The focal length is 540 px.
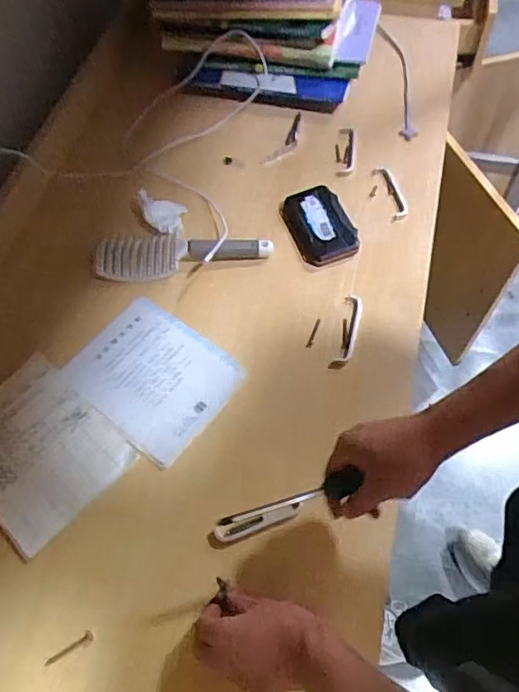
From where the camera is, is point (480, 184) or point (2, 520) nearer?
point (2, 520)

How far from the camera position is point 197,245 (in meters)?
0.73

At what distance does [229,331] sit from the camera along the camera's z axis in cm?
68.7

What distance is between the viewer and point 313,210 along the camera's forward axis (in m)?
0.74

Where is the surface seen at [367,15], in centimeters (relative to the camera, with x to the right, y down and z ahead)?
(18.4, -56.8, 92.3)

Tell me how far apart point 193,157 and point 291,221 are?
18.7 centimetres

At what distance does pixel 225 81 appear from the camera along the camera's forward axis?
0.89m

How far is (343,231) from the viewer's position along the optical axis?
732mm

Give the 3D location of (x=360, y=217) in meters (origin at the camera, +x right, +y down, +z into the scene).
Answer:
(0.141, -0.180, 0.751)

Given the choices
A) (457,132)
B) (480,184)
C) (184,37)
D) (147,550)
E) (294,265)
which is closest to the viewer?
(147,550)

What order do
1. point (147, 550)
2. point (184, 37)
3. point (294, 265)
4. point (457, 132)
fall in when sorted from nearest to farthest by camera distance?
point (147, 550)
point (294, 265)
point (184, 37)
point (457, 132)

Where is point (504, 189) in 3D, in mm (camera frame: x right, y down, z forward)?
(554, -355, 1217)

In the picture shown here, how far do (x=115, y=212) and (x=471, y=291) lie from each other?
740 mm

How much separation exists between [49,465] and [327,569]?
32.9cm

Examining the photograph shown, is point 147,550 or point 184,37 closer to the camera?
point 147,550

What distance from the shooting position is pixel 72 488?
59.9 cm

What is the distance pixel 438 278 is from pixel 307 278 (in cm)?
47.8

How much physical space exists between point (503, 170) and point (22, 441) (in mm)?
1133

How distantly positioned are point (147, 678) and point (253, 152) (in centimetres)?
70.5

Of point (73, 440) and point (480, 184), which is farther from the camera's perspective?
point (480, 184)

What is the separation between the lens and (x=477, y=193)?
3.250ft

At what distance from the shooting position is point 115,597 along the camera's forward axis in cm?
54.3

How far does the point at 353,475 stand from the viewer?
0.48 m
